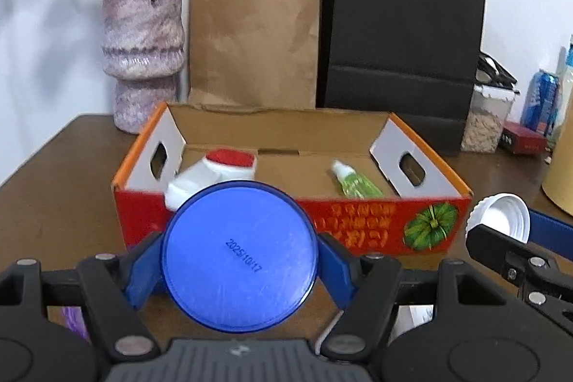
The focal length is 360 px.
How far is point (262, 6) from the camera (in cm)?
51.6
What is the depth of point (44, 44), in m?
0.611
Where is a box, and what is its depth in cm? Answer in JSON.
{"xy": [295, 145], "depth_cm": 51.2}
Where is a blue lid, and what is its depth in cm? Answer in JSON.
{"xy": [239, 246], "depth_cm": 13.8}
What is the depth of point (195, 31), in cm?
55.8
